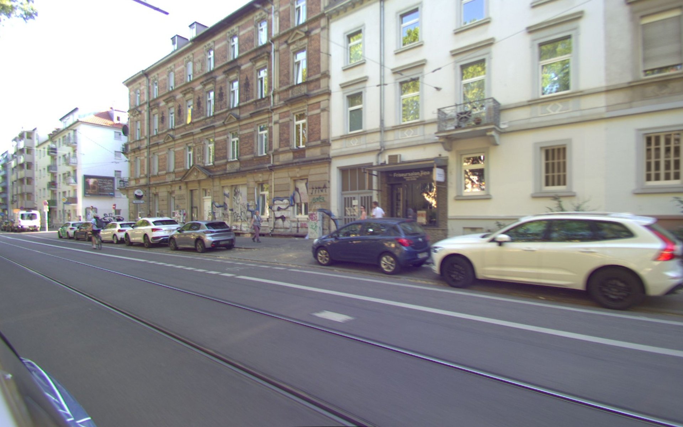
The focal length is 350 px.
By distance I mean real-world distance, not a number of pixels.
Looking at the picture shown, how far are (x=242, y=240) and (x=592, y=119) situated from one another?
739 inches

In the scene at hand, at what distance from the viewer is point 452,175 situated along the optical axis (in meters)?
15.1

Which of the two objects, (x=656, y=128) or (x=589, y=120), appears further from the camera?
(x=589, y=120)

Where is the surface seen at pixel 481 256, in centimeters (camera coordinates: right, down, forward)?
(314, 93, 769)

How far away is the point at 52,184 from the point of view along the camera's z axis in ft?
182

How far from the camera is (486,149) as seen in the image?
14.2 m

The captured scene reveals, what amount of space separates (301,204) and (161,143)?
18.6 m

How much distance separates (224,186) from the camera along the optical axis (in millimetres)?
26164

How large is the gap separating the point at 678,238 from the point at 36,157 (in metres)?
86.4

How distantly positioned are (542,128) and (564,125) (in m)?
0.66

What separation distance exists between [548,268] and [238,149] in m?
21.6

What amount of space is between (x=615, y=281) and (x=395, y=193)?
1159cm

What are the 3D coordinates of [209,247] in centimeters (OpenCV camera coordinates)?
(-569, 151, 1590)

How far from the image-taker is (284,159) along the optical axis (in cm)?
2154

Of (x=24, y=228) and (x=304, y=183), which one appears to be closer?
(x=304, y=183)

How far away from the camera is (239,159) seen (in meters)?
24.6

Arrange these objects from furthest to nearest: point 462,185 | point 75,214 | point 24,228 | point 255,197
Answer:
1. point 75,214
2. point 24,228
3. point 255,197
4. point 462,185

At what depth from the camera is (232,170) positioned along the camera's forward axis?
2517cm

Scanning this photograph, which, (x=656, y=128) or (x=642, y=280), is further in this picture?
(x=656, y=128)

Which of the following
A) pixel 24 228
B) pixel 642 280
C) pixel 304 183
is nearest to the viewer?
pixel 642 280

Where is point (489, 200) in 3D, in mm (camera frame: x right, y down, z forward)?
(6088, -445, 14083)

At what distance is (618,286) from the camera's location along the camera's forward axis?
20.4ft

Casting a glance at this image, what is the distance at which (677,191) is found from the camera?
1064 centimetres
